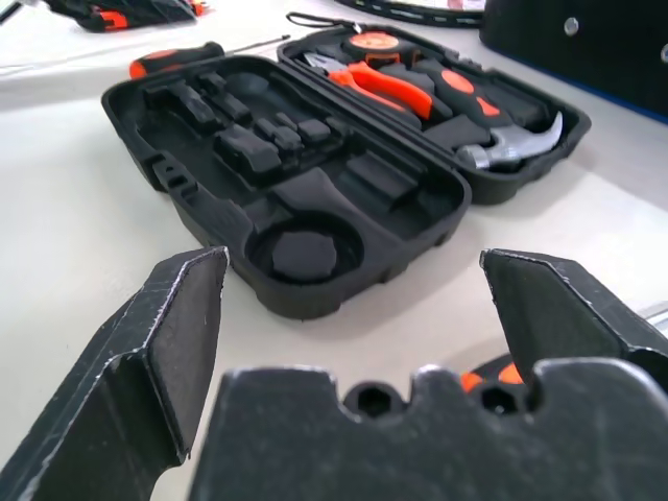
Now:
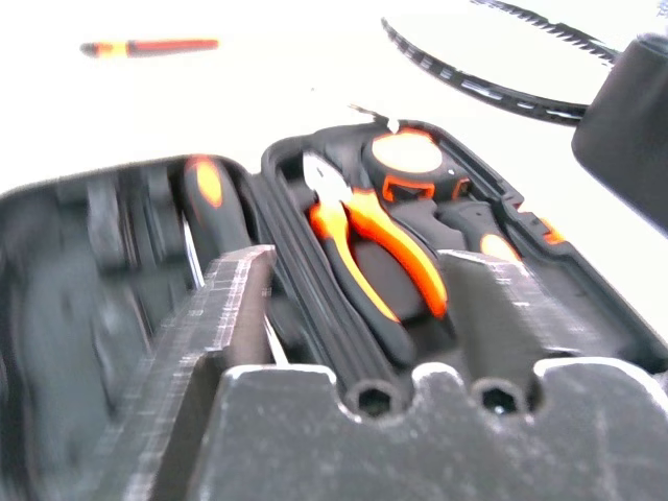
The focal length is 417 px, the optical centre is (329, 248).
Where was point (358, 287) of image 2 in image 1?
[377, 99]
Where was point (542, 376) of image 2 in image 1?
on the gripper
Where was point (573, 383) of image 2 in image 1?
on the gripper
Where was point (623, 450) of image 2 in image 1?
on the gripper
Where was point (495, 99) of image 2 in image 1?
[417, 18]
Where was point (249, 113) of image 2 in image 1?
[240, 46]
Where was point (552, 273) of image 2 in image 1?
[488, 87]
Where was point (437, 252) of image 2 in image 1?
[416, 82]
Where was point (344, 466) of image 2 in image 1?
on the gripper
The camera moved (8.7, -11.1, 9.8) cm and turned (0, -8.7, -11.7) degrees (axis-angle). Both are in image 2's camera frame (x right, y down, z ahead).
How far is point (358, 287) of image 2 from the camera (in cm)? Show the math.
Same point in image 1: (377, 99)
Lens distortion: small
Corrected for the turn = (377, 99) rotated by (0, 8.7, 11.7) degrees = (473, 114)
Parallax in y = 114 - 287 = -173 px
Pixels from centre = 114 - 248 = -134 px
Depth = (focal length * move down - pixels from centre * move ahead) / parallax = (417 * (-11.1) - (-134) * 9.8) / (-173) = (-4628.7 - (-1313.2)) / (-173) = -3315.5 / (-173) = 19.2 cm
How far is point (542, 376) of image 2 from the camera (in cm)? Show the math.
Same point in image 1: it moves with the camera, so can't triangulate
Depth: about 6.0 cm
